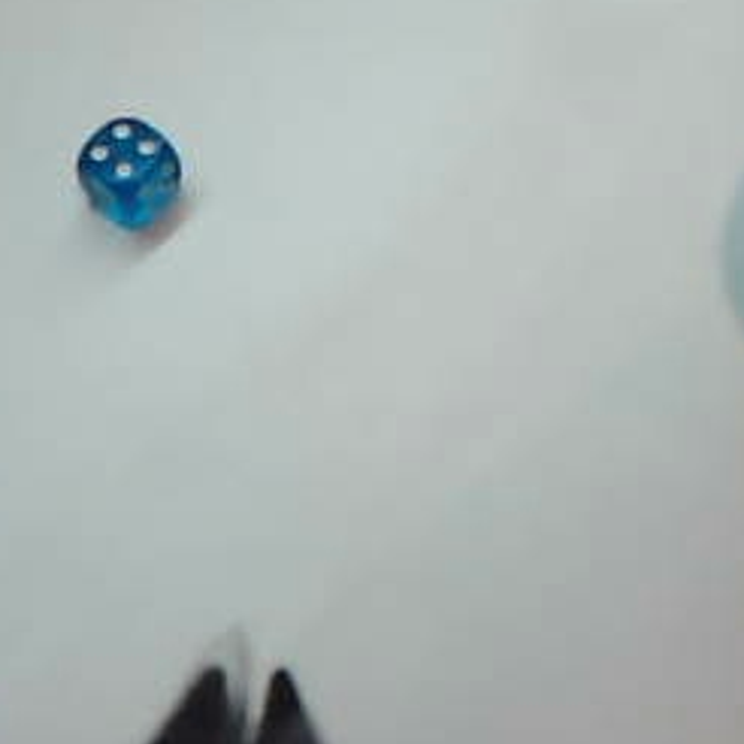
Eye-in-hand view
[request] From the camera, how far is the blue die in metres? No need to be exact. Digits only.
[reply] 0.20
